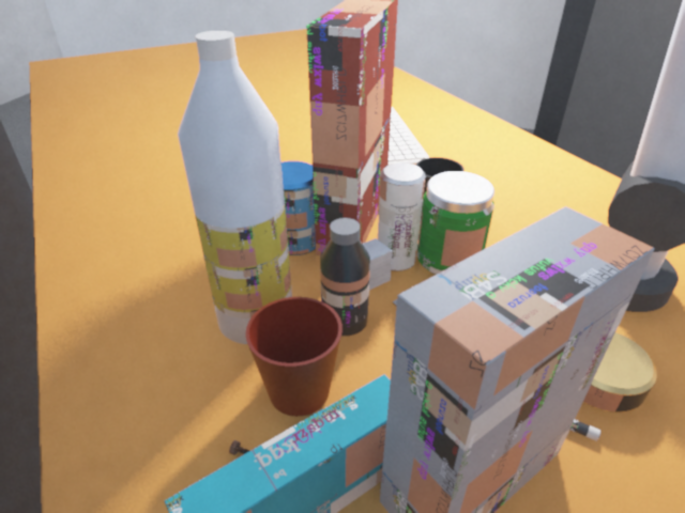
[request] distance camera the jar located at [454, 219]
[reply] Maybe 58.1 centimeters.
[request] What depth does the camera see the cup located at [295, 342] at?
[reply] 50.2 centimeters.
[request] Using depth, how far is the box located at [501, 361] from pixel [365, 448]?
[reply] 17.2 centimeters or so.
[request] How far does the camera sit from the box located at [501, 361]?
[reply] Maybe 24.1 centimeters.
